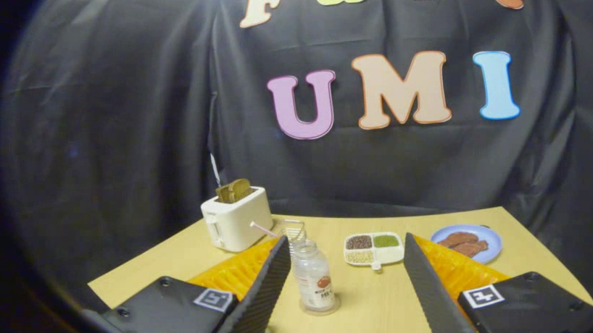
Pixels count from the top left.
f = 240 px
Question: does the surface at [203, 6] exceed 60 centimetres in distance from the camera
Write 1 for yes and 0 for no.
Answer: 1

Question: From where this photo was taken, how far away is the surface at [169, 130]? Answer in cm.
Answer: 101

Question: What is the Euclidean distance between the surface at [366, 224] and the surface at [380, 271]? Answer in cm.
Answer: 24

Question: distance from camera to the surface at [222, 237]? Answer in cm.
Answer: 64

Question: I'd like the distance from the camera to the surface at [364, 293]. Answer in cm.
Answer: 42

